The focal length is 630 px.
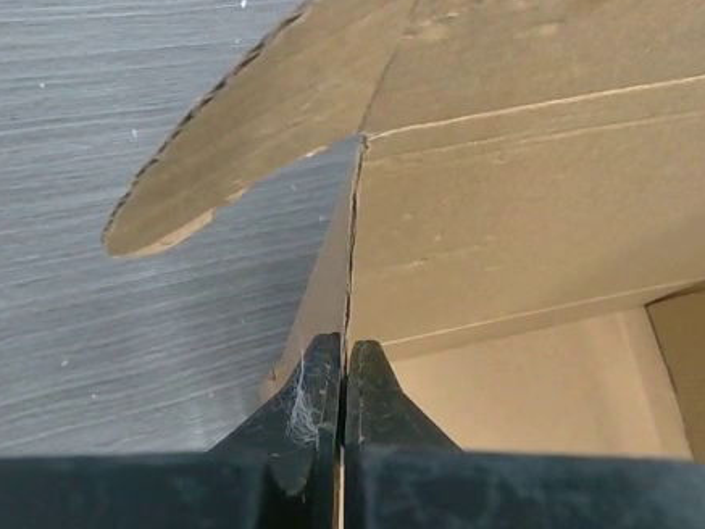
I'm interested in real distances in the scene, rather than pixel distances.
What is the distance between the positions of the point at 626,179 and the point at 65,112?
293 mm

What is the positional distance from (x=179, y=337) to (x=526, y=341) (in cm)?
20.3

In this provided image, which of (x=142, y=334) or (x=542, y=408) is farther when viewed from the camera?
(x=542, y=408)

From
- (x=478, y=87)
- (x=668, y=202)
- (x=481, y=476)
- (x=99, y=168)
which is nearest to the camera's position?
(x=481, y=476)

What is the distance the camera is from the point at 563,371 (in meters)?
0.385

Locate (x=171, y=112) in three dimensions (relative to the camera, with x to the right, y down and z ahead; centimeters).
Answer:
(-10.5, -8.8, 36.5)

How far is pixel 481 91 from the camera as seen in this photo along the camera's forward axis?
12.6 centimetres

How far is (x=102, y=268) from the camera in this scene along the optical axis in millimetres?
332

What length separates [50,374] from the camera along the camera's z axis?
31.2 centimetres

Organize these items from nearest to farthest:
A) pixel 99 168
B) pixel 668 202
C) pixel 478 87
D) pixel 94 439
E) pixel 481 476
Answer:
1. pixel 481 476
2. pixel 478 87
3. pixel 668 202
4. pixel 94 439
5. pixel 99 168

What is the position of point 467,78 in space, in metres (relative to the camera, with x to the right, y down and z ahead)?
(0.022, -0.035, 0.120)

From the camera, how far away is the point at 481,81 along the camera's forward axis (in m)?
0.123

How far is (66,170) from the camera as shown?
0.339 metres

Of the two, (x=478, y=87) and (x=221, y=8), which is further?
(x=221, y=8)

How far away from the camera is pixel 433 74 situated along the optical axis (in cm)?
11.6

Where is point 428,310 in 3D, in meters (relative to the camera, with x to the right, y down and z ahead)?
(0.034, 0.020, 0.281)

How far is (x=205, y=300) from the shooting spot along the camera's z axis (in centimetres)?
34.3

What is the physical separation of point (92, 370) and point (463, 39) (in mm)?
274

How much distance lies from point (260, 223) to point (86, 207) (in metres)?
0.094

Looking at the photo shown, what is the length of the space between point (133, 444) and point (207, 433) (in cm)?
3.7

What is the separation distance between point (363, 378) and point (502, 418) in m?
0.275

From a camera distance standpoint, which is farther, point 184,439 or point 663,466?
point 184,439

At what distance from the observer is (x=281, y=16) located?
402mm
